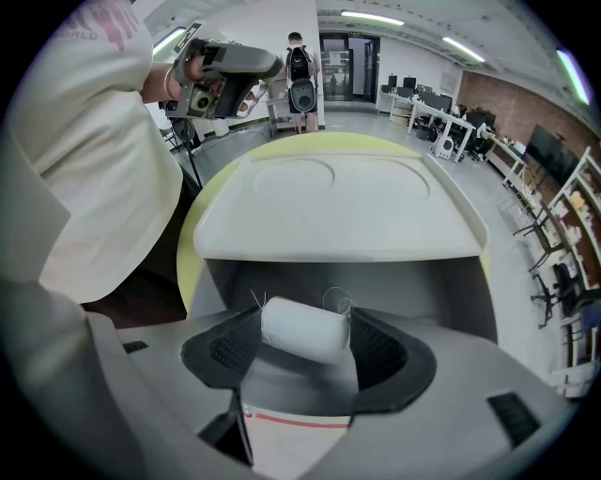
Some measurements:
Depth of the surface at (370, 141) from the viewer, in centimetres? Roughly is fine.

It's about 35 cm away.

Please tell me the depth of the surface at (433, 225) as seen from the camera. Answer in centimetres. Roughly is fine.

The depth is 9 cm.

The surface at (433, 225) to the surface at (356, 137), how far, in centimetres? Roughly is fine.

Best guess: 42 cm.

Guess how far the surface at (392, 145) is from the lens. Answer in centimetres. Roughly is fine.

That's 33 cm.

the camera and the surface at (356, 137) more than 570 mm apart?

No

